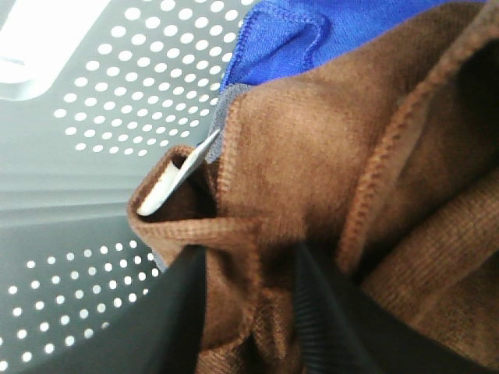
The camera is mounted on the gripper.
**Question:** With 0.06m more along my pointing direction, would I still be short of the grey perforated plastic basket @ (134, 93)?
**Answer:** yep

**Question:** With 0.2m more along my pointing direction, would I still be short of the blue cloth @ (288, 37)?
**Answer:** nope

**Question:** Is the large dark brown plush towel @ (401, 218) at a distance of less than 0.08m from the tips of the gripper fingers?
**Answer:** yep

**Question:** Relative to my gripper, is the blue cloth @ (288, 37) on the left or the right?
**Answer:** Looks like right.

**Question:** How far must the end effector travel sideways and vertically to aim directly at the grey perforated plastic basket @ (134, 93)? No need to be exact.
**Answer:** 0.06m left and 0.04m up, roughly.

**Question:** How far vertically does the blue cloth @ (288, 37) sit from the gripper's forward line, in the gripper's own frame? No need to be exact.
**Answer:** Target offset 0.07m up.

